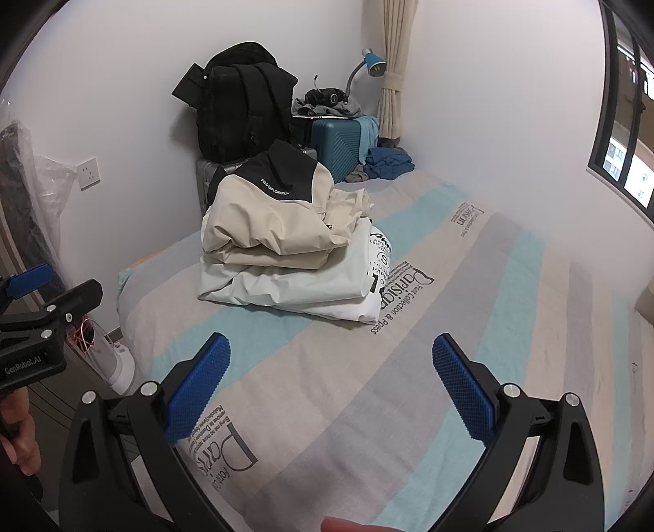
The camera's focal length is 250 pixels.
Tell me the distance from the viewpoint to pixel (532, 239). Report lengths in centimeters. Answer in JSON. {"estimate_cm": 77.4}
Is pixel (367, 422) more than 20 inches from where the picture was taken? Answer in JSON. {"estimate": false}
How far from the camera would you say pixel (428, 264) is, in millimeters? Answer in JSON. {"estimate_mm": 610}
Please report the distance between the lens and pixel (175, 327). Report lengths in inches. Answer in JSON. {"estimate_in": 14.9}
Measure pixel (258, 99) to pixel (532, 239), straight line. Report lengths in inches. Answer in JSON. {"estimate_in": 44.8}
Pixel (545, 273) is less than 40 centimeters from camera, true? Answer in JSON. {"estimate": false}
